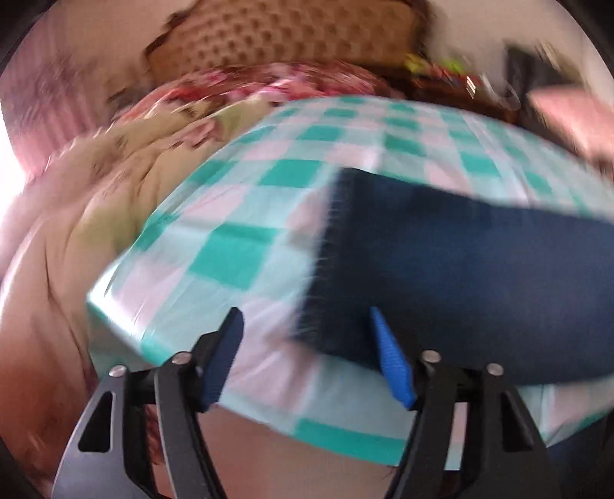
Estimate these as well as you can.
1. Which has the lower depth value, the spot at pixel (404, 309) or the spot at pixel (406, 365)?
spot at pixel (406, 365)
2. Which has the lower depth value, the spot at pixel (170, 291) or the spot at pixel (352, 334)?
spot at pixel (352, 334)
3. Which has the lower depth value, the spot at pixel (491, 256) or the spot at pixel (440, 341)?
spot at pixel (440, 341)
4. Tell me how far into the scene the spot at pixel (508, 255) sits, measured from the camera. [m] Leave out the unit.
0.138
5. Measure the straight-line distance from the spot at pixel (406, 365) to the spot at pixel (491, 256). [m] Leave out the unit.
0.133
